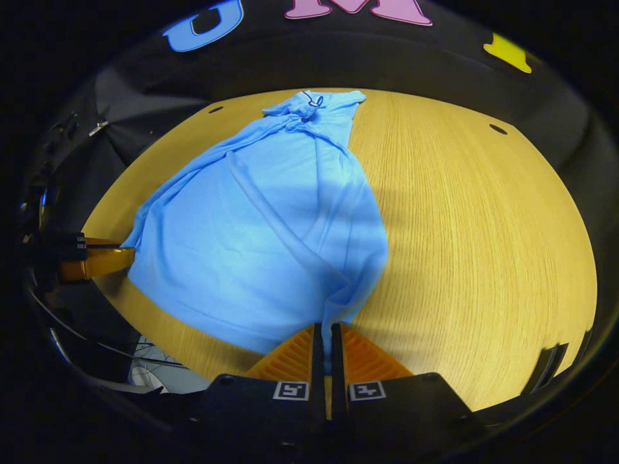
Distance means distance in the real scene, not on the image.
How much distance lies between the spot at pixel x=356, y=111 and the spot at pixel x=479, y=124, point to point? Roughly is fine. ~31 cm
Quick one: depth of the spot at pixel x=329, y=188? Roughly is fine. ~20 cm
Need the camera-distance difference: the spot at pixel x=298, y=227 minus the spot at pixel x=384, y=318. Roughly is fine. ~6 cm
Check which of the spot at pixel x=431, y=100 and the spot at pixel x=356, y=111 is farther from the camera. the spot at pixel x=431, y=100
